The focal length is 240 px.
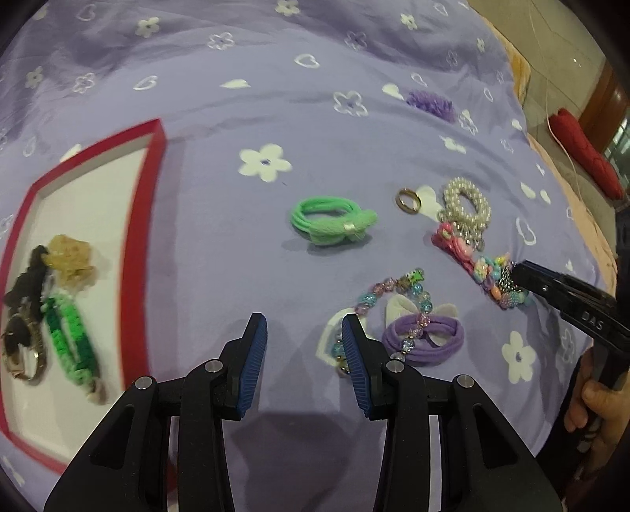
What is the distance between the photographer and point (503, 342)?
0.415 ft

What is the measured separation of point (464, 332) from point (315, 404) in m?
0.107

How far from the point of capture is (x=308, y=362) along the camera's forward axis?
119 millimetres

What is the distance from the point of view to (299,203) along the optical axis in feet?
0.562

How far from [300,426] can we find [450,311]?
118 mm

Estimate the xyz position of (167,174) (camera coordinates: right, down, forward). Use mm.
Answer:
(-116, -72, 175)

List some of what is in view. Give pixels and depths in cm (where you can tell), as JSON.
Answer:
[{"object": "red tray", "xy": [136, 220], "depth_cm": 12.7}, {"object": "green hair tie", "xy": [333, 221]}, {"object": "lilac bedspread", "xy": [315, 130], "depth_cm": 21.2}]

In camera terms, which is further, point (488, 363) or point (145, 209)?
point (145, 209)

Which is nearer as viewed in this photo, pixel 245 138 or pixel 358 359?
pixel 358 359

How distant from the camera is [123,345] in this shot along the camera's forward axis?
86 millimetres

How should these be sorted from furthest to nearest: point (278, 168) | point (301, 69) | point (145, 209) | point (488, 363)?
point (301, 69) > point (278, 168) > point (145, 209) > point (488, 363)

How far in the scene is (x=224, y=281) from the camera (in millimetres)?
137

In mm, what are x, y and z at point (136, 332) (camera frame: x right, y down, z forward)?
(-89, 39, 103)

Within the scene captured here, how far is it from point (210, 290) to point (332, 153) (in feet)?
0.505

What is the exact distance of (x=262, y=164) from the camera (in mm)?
186

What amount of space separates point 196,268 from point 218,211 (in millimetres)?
46

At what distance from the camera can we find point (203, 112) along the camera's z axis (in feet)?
0.689

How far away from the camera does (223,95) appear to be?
0.731 ft
